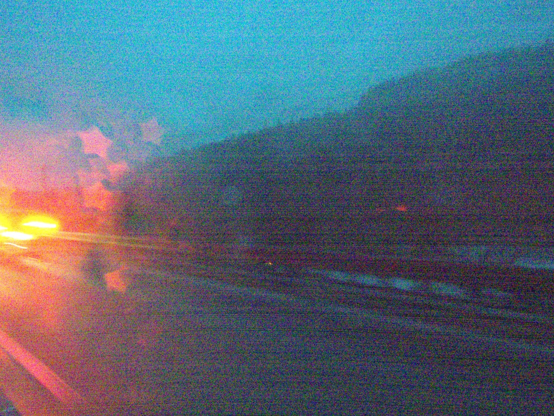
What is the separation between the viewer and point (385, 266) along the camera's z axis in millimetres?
22072

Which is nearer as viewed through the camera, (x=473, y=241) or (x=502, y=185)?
(x=473, y=241)

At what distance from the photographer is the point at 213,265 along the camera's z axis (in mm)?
22459

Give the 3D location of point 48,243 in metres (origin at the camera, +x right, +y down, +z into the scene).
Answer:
(-5.28, 0.81, 7.68)

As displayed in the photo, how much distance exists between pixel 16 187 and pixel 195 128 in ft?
23.4

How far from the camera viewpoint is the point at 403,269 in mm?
20907

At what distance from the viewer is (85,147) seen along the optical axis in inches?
133

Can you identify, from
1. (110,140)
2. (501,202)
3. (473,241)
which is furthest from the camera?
(501,202)

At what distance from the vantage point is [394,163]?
55735 millimetres

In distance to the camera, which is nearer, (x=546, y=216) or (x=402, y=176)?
(x=402, y=176)

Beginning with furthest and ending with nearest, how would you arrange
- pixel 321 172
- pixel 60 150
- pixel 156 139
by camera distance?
pixel 321 172, pixel 60 150, pixel 156 139

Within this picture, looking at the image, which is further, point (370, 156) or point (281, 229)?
point (370, 156)

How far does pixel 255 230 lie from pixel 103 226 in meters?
17.1

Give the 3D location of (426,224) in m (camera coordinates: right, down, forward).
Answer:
(8.38, 0.90, 20.06)

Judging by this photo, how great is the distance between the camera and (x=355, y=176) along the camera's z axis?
195ft

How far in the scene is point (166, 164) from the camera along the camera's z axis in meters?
2.91

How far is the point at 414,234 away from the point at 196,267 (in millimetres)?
13642

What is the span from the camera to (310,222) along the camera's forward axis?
25.1m

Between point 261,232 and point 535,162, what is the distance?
79.3 meters

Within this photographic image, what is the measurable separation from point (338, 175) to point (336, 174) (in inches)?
12.4

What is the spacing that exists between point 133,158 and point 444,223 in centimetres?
2043

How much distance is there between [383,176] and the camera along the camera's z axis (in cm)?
5903

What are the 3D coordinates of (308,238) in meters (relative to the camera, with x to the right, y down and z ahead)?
(2.21, 2.13, 24.92)
